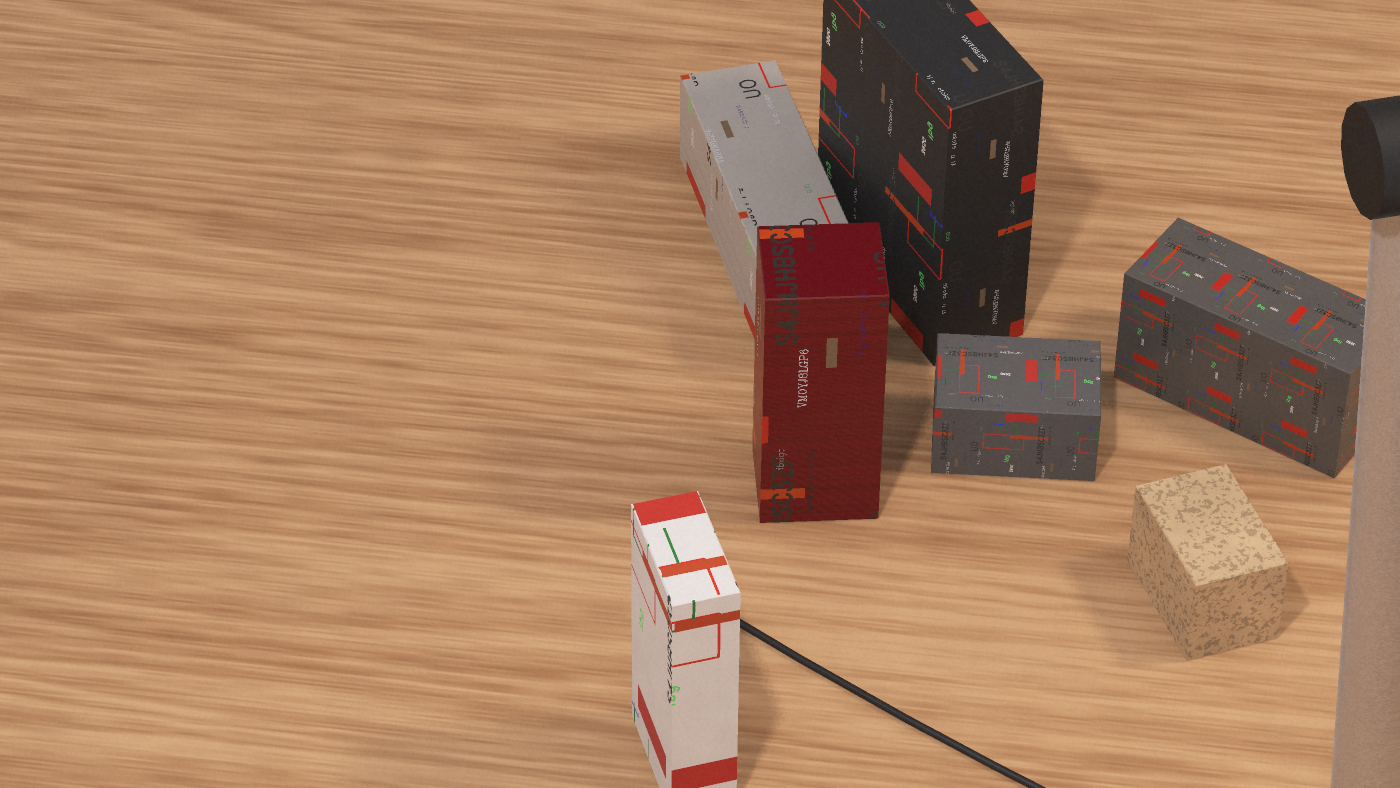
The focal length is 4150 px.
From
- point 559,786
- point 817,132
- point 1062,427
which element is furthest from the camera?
point 817,132

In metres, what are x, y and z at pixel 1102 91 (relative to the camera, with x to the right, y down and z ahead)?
(0.274, -0.206, 2.822)

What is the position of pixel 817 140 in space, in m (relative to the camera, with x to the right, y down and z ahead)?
(0.079, -0.170, 2.782)

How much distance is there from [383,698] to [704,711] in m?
0.222

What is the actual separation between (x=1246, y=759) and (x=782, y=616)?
0.942 feet

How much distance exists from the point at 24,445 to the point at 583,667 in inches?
15.55

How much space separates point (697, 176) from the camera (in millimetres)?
2721

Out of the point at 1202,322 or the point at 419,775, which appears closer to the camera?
the point at 419,775

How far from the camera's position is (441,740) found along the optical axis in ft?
7.818

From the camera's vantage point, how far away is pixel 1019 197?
100.62 inches

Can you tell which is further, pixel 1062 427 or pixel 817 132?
pixel 817 132

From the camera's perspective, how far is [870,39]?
2.547 m

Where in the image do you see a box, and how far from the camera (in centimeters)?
(819, 371), 243.1 centimeters

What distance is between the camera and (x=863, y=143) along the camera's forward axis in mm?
2607

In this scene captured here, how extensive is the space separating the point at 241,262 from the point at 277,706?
394 millimetres

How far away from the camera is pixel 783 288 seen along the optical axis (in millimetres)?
2397

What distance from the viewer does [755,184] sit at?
263.8 cm

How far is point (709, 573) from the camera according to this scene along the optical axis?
7.348ft
